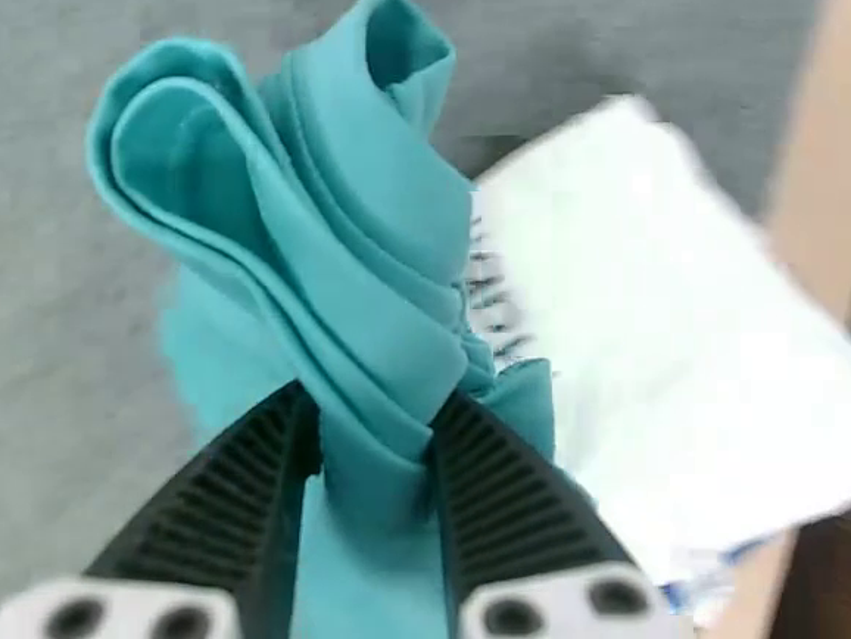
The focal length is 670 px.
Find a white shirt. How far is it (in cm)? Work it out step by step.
Pixel: (647, 302)
Endpoints: (513, 154), (807, 522)
Apparent span = sqrt((807 - 513)^2 + (522 - 154)^2) = 471 px
Physical span ≈ 17.7 cm
Depth = focal length * physical span / apparent span = 670 * 17.7 / 471 = 25.2 cm
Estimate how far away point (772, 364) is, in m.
0.251
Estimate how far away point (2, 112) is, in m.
0.321
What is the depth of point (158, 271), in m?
0.307
